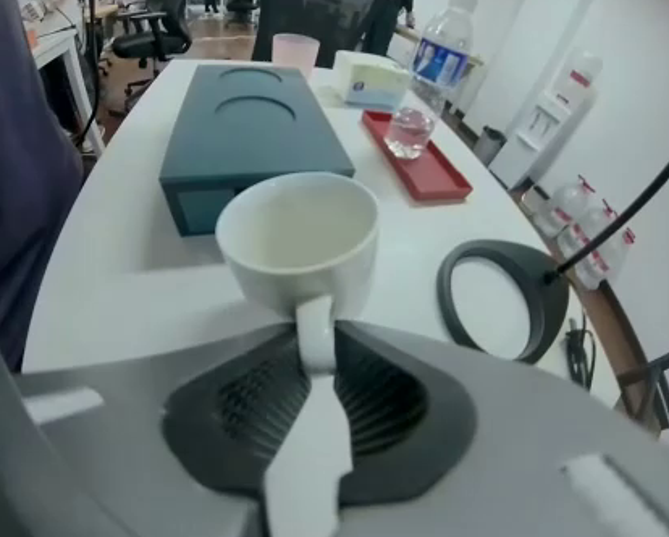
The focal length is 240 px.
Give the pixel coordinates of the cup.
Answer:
(296, 232)

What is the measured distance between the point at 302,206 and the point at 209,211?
91mm

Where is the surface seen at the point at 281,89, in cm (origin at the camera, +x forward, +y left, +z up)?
(23.3, 6.3, 20.8)

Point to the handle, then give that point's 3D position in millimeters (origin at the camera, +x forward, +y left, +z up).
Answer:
(314, 334), at (110, 9, -29)

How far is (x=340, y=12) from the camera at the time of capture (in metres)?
0.58

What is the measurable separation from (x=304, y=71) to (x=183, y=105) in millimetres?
242

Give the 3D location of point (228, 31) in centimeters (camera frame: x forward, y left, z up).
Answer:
(246.9, 170.7, 361.0)

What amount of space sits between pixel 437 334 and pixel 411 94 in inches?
11.09

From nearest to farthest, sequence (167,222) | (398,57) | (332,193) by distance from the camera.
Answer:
(332,193) → (167,222) → (398,57)

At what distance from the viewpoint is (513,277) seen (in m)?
0.27

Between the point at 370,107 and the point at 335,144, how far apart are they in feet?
0.95

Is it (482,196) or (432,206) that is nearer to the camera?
(432,206)

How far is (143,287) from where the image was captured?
0.17m

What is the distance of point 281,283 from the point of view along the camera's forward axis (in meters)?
0.11

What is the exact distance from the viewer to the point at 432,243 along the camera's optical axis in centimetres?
26.4

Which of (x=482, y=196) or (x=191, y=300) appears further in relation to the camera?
(x=482, y=196)

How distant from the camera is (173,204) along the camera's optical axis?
0.16 meters

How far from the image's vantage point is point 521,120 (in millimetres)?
1620

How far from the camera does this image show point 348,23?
1.995ft
